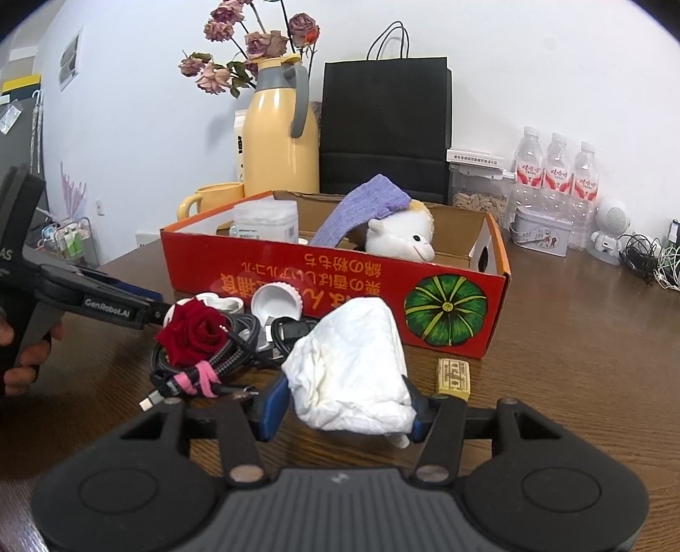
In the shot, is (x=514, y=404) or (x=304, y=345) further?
(x=304, y=345)

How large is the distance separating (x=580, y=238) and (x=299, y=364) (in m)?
0.645

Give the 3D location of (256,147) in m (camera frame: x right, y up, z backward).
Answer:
(-0.145, 0.272, -0.476)

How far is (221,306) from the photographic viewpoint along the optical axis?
26.4 centimetres

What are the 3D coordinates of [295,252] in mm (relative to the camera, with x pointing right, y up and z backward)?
(-35, 42, -236)

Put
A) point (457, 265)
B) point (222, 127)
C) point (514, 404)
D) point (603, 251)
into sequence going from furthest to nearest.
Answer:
point (222, 127), point (603, 251), point (457, 265), point (514, 404)

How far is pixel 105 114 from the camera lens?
3.084 ft

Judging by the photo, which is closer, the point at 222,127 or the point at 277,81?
the point at 277,81

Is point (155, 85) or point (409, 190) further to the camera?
point (155, 85)

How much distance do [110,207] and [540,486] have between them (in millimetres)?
1701

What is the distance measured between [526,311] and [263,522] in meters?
0.327

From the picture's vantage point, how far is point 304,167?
50.1 cm

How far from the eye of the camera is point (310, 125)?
0.476 meters

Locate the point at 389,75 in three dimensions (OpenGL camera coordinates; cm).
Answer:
(9.0, 42.9, -46.6)

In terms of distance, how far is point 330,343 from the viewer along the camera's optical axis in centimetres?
13.4

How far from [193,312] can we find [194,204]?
41.5 cm

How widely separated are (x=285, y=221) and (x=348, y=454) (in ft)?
0.743

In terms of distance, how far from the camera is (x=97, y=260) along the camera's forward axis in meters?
1.436

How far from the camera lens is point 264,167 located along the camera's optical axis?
48.8cm

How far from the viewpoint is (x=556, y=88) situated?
41.1 centimetres

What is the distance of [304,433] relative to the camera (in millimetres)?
170

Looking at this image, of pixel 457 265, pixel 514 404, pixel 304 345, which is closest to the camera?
pixel 514 404
